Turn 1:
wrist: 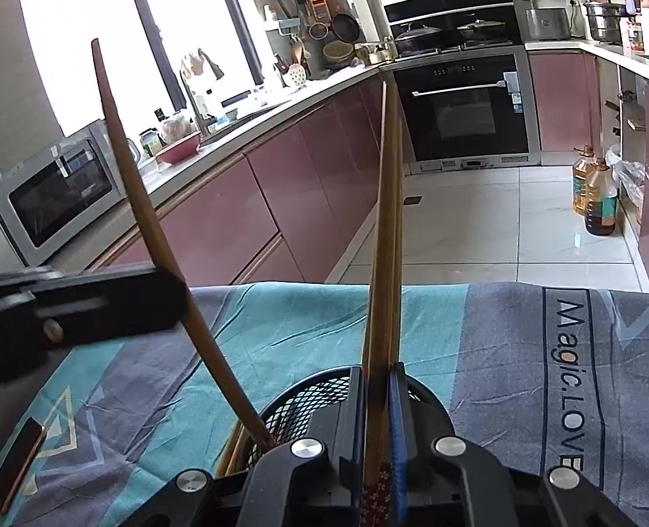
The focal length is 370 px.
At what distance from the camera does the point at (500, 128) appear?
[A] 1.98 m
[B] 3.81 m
[A] 1.98 m
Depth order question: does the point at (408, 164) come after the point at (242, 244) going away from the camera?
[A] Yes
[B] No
[A] Yes
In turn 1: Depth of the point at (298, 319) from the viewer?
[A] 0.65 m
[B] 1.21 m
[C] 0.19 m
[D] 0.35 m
[D] 0.35 m
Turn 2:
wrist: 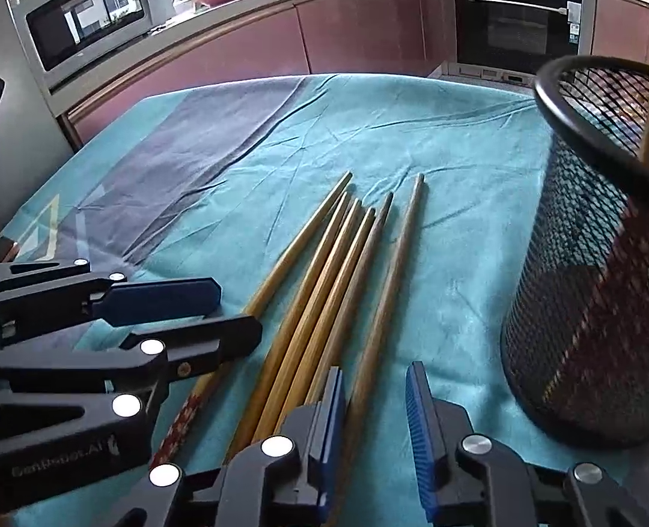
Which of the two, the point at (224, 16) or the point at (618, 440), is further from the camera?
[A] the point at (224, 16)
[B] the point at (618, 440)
[A] the point at (224, 16)
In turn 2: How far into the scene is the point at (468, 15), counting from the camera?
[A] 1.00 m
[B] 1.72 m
[B] 1.72 m
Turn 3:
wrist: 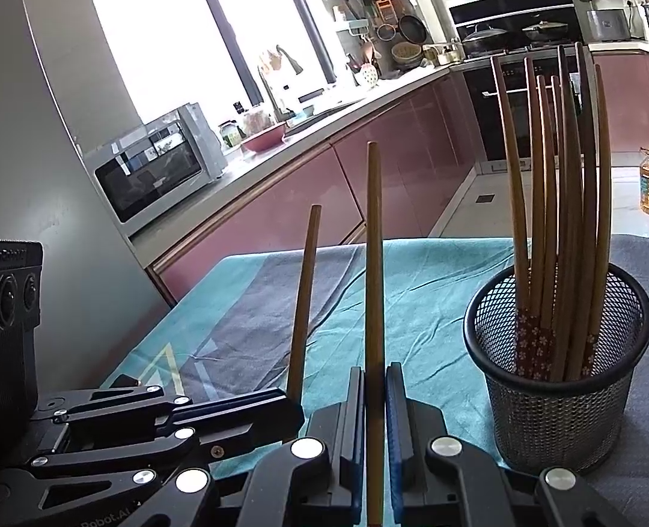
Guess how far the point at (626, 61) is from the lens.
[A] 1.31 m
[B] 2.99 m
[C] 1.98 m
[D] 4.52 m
[A] 1.31 m
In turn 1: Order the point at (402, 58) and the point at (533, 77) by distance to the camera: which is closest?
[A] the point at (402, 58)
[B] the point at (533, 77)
[B] the point at (533, 77)
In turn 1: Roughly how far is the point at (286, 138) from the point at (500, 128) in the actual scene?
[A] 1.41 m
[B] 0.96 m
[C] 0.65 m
[A] 1.41 m
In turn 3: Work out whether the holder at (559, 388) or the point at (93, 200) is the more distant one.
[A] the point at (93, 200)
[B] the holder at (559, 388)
[A] the point at (93, 200)
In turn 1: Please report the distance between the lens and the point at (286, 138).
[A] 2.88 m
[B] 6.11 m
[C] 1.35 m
[C] 1.35 m
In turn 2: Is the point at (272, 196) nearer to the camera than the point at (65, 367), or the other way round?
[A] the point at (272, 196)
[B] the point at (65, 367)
[B] the point at (65, 367)
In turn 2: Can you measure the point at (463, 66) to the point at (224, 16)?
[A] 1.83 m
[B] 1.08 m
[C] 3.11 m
[A] 1.83 m
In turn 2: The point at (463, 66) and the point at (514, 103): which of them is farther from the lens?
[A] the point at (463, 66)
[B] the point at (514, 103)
[A] the point at (463, 66)
